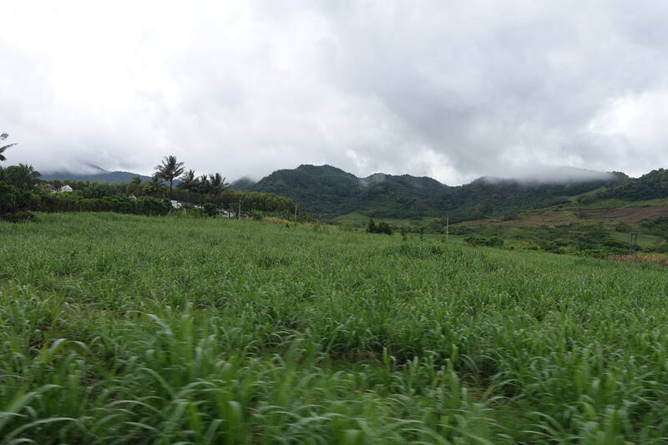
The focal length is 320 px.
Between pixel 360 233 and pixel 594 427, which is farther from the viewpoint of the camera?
pixel 360 233

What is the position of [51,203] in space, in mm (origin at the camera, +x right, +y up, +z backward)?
(-19066, 1295, -21266)

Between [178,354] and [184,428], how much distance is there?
45cm

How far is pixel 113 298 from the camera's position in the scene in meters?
3.70

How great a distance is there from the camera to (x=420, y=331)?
2.78m

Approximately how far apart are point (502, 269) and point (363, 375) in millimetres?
6228

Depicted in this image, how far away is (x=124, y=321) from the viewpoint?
102 inches

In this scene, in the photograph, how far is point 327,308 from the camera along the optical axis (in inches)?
129

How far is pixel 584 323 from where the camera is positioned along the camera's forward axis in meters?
3.45

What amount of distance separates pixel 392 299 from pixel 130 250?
20.0 feet

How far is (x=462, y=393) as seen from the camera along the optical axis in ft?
6.20

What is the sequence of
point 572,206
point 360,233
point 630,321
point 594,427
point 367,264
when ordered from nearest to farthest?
point 594,427, point 630,321, point 367,264, point 360,233, point 572,206

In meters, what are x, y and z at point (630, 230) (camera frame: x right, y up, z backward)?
(43.63, -1.23, -46.47)

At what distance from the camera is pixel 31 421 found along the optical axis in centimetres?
139

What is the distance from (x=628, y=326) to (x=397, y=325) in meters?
2.54

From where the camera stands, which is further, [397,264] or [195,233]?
[195,233]

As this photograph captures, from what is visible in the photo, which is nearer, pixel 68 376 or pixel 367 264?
pixel 68 376

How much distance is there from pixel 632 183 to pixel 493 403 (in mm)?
93153

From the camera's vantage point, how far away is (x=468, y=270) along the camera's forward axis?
6.74 m

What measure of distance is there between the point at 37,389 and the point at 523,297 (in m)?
5.13

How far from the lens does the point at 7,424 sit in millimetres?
1325

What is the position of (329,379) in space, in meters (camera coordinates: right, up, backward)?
(-0.03, -0.99, -1.99)

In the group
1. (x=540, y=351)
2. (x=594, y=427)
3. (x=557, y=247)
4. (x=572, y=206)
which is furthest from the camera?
(x=572, y=206)
